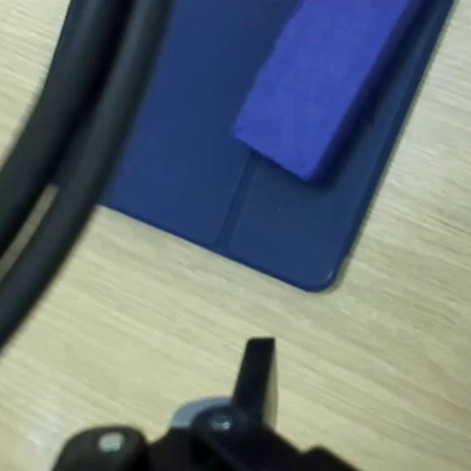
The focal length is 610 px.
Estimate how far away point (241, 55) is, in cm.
33.2
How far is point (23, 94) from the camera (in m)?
0.359
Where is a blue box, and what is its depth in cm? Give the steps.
Location: (329, 80)
Endpoints: (278, 35), (370, 87)
Span in pixels = sqrt((370 - 278)**2 + (87 - 35)**2) = 106 px
Real span ~ 5.0 cm
Distance from the camera = focal length * real span / span in pixels = 610 * 5.0 / 106 = 28.8 cm
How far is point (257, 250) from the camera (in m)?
0.342
